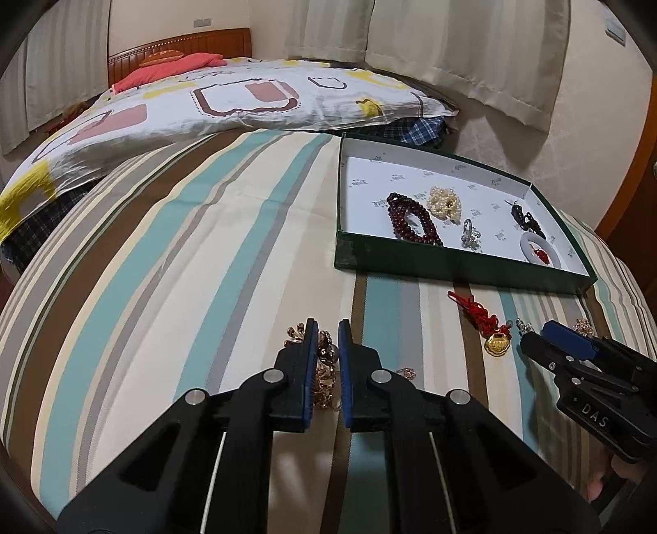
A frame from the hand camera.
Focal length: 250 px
Prompt: Please tell me the depth of the patterned quilt @ (205, 103) as seen from the camera. Roughly is fine.
Response: Approximately 428 mm.

Prompt: Would you say point (331, 412) sits under 80 mm away from the camera?
Response: No.

Prompt: nearer the camera? point (345, 63) or point (414, 290)
Response: Point (414, 290).

Prompt: I'm trying to tell which is farther from the camera, point (504, 103) or point (376, 337).
Response: Point (504, 103).

